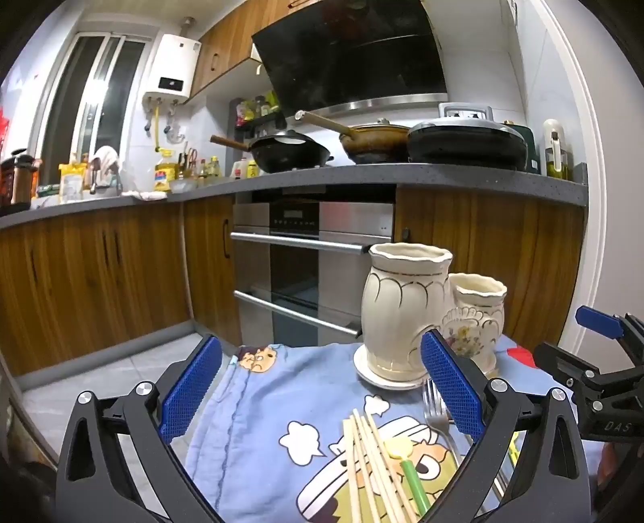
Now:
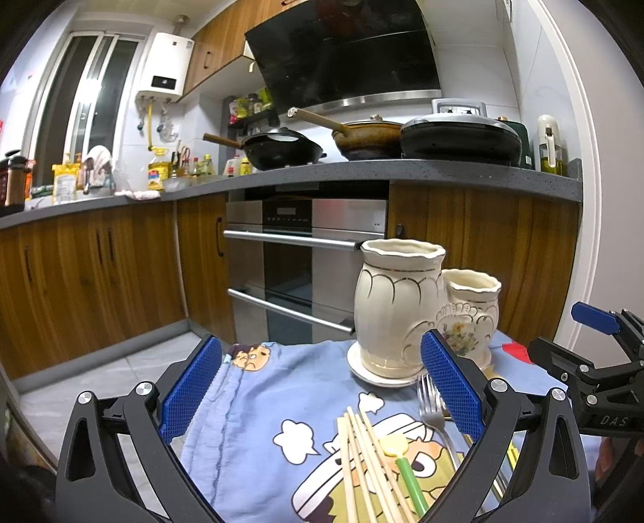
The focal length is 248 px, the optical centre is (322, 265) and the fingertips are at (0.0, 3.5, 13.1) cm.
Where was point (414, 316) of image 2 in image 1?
[420, 319]
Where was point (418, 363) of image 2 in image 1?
[422, 366]
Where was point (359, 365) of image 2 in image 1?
[365, 368]
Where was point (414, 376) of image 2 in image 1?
[419, 379]
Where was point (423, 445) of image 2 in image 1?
[428, 447]
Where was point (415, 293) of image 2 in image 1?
[422, 297]
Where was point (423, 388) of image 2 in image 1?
[429, 392]
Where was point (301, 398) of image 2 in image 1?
[307, 400]
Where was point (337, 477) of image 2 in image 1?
[342, 479]
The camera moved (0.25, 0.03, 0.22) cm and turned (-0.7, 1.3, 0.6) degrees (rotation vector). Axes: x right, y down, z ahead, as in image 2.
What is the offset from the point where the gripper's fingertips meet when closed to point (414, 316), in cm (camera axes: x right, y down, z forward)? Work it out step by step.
Match in image 1: (420, 319)
Lens distortion: small
With the camera's turn undone = (420, 319) rotated by (0.7, -1.3, -0.6) degrees = (414, 314)
Disparity in y = 314 - 316 = -2 px, too small to triangulate
Estimated depth ~ 20.7 cm
Right of the camera ~ 8.2 cm
Down from the camera ~ 4.5 cm
Offset = (right, down, depth) - fingertips = (8.2, 4.5, 20.7) - (0.0, 3.5, 13.1) = (8.2, 1.0, 7.6) cm
Between the fingers? no
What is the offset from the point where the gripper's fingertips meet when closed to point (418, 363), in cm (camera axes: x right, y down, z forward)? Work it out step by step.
Match in image 1: (422, 366)
Lens distortion: too large to triangulate
Estimated depth ~ 23.0 cm
Right of the camera ~ 10.0 cm
Down from the camera ~ 10.1 cm
Offset = (right, down, depth) - fingertips = (10.0, 10.1, 23.0) - (0.0, 3.5, 13.1) = (10.0, 6.6, 9.9) cm
Between the fingers? no
